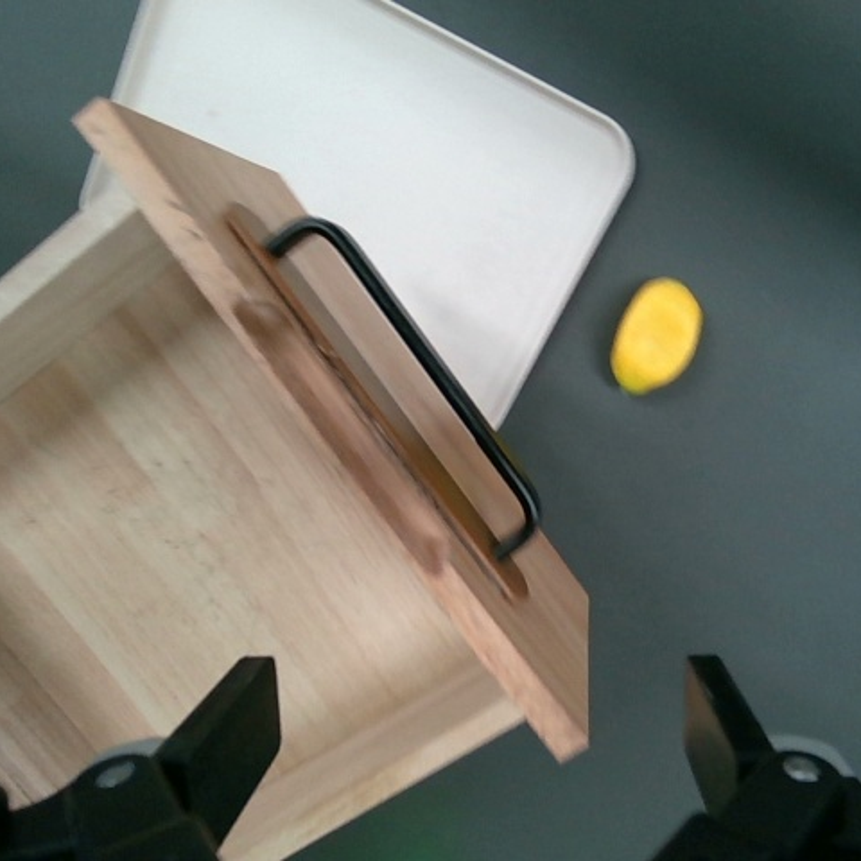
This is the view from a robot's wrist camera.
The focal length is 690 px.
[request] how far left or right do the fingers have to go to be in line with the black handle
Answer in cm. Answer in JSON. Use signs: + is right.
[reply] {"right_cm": -6.8}
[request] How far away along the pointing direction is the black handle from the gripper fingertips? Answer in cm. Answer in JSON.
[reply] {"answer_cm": 10.1}
